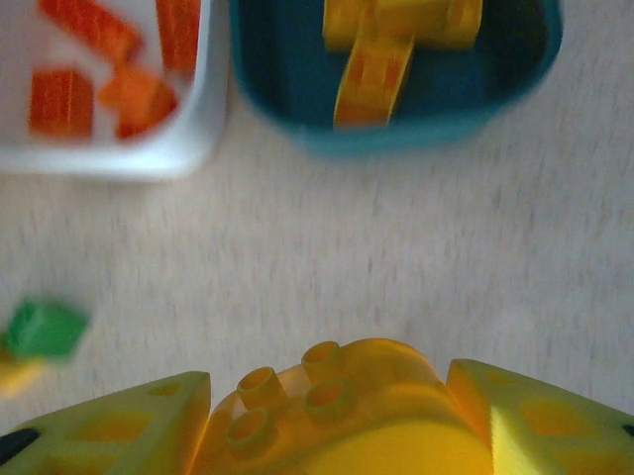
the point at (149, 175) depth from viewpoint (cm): 26.3
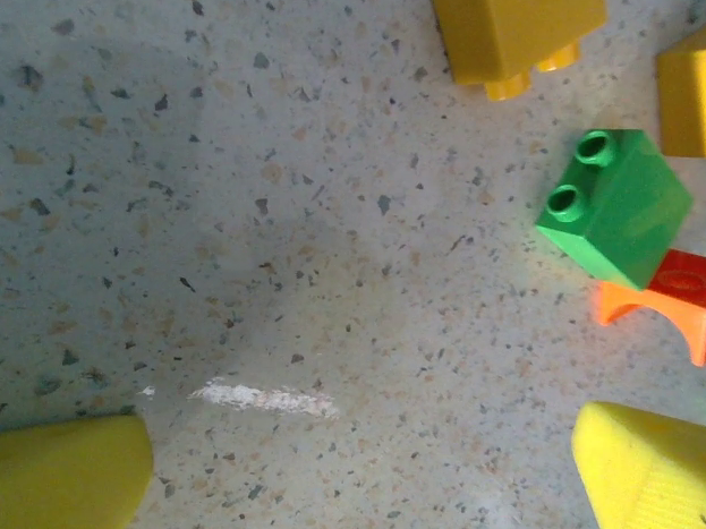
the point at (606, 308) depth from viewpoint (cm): 14.8
